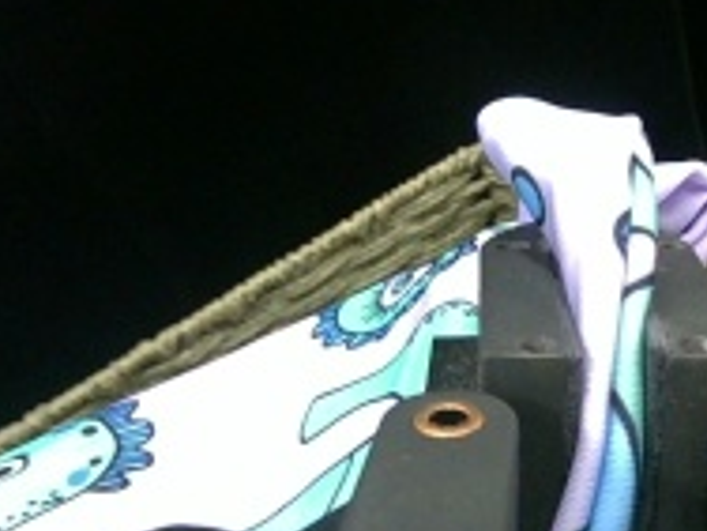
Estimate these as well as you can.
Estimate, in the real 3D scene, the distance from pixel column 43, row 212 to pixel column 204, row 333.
60.8 cm
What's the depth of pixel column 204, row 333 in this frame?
30.7 cm
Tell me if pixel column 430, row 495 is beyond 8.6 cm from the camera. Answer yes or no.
No
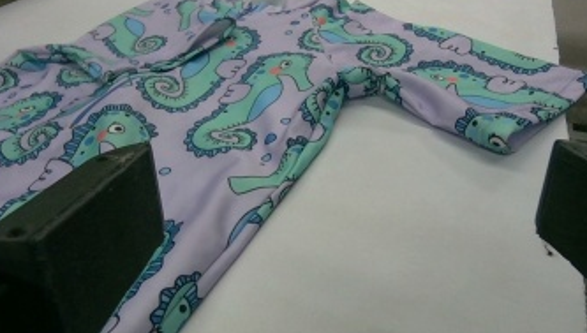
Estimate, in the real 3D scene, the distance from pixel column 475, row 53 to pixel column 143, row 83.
23.2 cm
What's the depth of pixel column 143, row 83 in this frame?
26.4 cm
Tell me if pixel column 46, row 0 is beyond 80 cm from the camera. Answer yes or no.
No
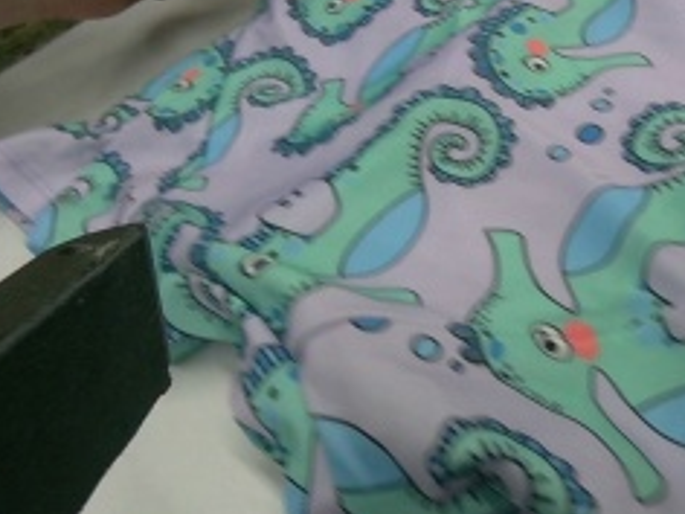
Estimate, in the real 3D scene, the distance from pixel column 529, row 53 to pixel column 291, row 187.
9.6 cm
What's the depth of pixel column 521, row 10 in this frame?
23.0 cm
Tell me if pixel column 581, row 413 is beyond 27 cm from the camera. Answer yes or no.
No
